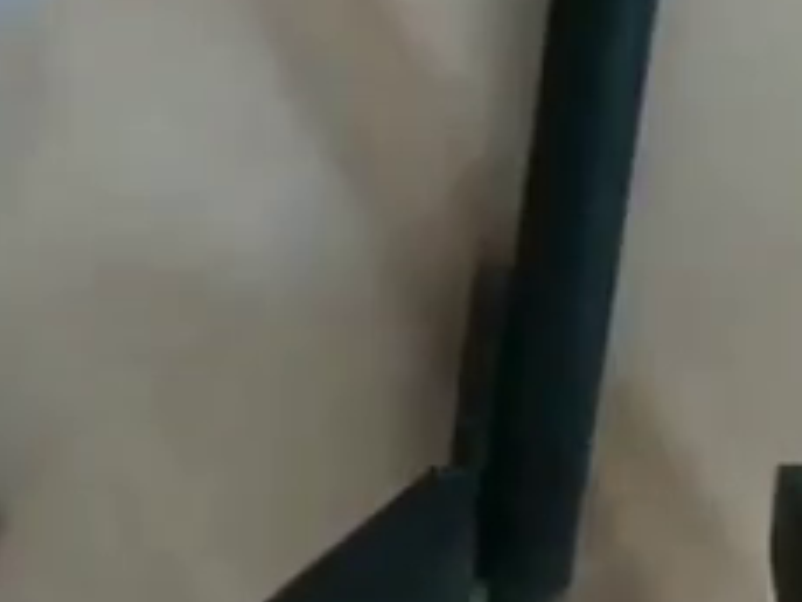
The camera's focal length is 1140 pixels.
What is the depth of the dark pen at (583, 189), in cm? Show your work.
Real size ≈ 1.0 cm
Endpoints: (527, 181), (627, 196)
Size in pixels = √((627 - 527)² + (196 - 181)²) = 101 px
Distance from the camera = focal length × real size / size in pixels = 1140 × 1.0 / 101 = 11.3 cm
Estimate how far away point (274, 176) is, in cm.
11.7
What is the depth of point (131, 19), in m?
0.113
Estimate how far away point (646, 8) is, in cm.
11.3
